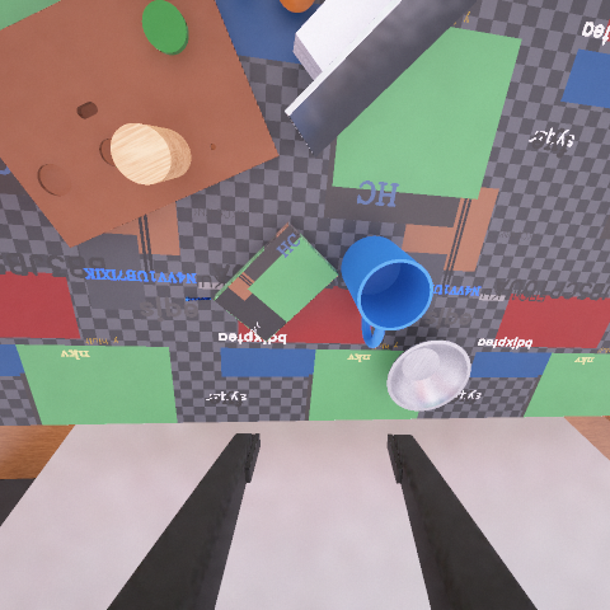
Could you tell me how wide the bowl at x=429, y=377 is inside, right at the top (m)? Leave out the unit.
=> 0.097
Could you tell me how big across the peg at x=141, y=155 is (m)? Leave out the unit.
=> 0.040
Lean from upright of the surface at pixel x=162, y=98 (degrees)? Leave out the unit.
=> 90
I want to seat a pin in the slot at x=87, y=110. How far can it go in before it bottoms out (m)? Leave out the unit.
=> 0.007
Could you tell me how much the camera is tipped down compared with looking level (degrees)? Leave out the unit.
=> 65
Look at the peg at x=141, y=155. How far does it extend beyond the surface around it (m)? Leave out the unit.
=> 0.061
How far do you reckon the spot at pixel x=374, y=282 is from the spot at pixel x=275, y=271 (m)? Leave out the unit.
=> 0.111
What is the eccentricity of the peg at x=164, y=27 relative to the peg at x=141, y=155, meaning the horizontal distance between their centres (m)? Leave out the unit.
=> 0.088
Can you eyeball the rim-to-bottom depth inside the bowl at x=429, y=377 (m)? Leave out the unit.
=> 0.026
